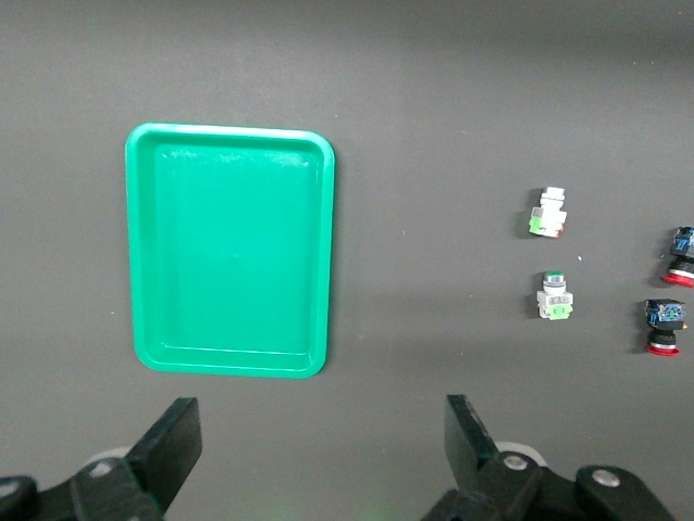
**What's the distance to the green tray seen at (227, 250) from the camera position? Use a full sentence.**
The image puts the green tray seen at (227, 250) at a depth of 579 mm.

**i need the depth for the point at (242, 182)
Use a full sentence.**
The point at (242, 182) appears at a camera distance of 561 mm.

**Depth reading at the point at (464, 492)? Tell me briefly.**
The point at (464, 492) is at a depth of 89 mm.

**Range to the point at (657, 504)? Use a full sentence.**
Seen from the camera, the point at (657, 504) lies at a depth of 90 mm.

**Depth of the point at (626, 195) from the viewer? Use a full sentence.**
Judging by eye, the point at (626, 195) is 566 mm from the camera.

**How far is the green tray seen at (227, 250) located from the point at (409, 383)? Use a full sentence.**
The Euclidean distance from the green tray seen at (227, 250) to the point at (409, 383) measures 325 mm.

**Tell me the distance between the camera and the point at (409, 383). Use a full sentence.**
From the lens, the point at (409, 383) is about 619 mm away.

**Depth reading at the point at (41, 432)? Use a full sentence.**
The distance between the lens and the point at (41, 432) is 633 mm.

